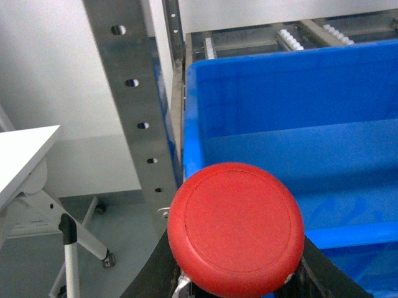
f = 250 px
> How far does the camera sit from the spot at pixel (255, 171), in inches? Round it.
3 inches
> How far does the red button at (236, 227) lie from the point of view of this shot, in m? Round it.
0.06 meters
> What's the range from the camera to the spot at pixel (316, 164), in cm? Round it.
44 centimeters
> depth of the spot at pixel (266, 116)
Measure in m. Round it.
0.48 meters
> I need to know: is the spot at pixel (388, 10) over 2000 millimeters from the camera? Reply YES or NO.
NO
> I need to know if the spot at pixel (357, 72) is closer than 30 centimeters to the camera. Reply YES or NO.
NO
